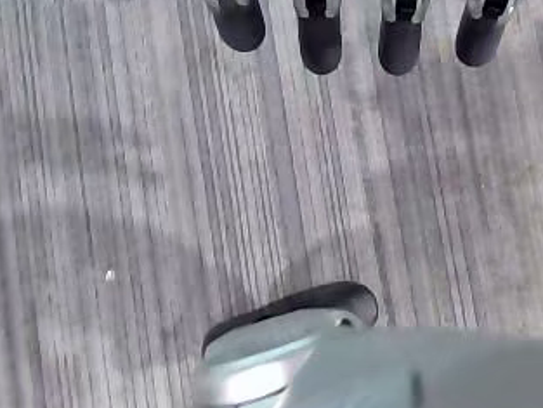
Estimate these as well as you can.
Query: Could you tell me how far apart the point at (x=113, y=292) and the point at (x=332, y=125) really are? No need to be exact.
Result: about 28cm
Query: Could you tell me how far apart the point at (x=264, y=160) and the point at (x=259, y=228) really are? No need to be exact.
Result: about 7cm
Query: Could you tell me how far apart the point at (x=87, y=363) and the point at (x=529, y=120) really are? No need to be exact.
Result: about 53cm
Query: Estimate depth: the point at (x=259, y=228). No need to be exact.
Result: about 59cm
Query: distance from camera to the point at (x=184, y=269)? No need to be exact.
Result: about 59cm
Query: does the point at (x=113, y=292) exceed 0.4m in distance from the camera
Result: yes
